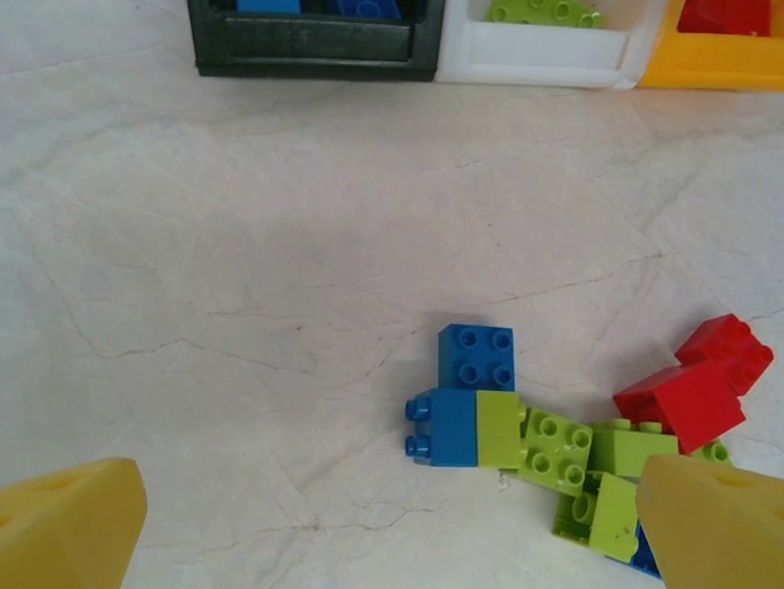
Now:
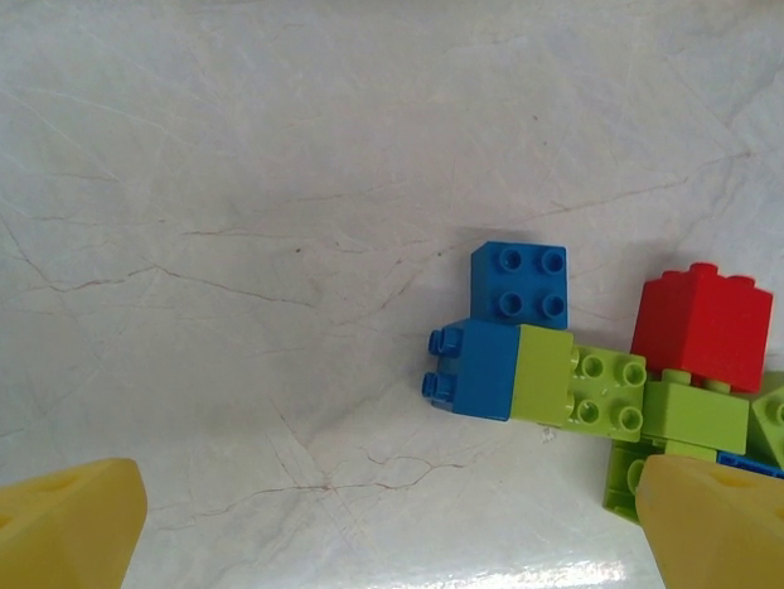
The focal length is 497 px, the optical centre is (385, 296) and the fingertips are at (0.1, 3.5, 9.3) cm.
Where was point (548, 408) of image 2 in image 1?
[506, 455]
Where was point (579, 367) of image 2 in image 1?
[536, 426]
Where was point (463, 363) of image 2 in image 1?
[434, 423]
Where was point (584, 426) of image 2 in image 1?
[537, 475]
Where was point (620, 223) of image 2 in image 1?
[560, 309]
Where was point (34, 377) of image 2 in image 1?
[78, 430]
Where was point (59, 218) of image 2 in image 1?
[108, 299]
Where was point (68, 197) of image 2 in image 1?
[116, 282]
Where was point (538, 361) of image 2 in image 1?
[492, 418]
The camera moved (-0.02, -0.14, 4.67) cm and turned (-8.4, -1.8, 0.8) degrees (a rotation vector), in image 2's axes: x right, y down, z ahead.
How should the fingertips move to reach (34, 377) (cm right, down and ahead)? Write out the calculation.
In image 1: (78, 430)
Lens distortion: small
Without the rotation = (78, 430) rotated by (8.4, 1.8, -0.8) degrees = (109, 357)
Shift in x = 109 - 34 = 75 px
Pixels from centre = 109 - 385 = -276 px
Depth = (focal length * move right - pixels from centre * move ahead) / shift = (497 * (-0.02) - (-276) * 4.67) / 75 = (-9.94 - (-1288.92)) / 75 = 1278.98 / 75 = 17.1 cm
Right of the camera ~ -12.3 cm
Down from the camera ~ 2.8 cm
Offset = (right, down, depth) - fingertips = (-12.3, 2.8, 17.1) - (0.1, 3.5, 9.3) = (-12.4, -0.7, 7.8) cm
Between the fingers? no
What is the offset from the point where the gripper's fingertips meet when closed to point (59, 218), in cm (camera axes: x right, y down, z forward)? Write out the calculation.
In image 1: (108, 299)
Lens distortion: small
Without the rotation = (108, 299) rotated by (8.4, 1.8, -0.8) degrees = (125, 230)
Shift in x = 125 - 59 = 66 px
Pixels from centre = 125 - 385 = -260 px
Depth = (focal length * move right - pixels from centre * move ahead) / shift = (497 * (-0.02) - (-260) * 4.67) / 66 = (-9.94 - (-1214.2)) / 66 = 1204.26 / 66 = 18.2 cm
Right of the camera ~ -12.1 cm
Down from the camera ~ -2.9 cm
Offset = (right, down, depth) - fingertips = (-12.1, -2.9, 18.2) - (0.1, 3.5, 9.3) = (-12.2, -6.4, 8.9) cm
Between the fingers? no
